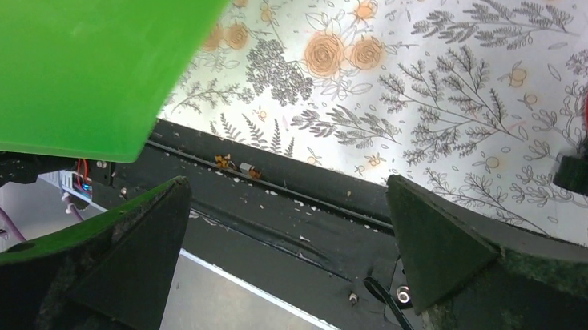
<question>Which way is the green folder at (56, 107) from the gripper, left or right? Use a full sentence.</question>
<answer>From the hand's current position, the green folder at (56, 107) is to the left.</answer>
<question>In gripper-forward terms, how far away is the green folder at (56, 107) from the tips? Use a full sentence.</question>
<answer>For the fingertips to be even with the green folder at (56, 107), the arm must advance 81 millimeters.</answer>
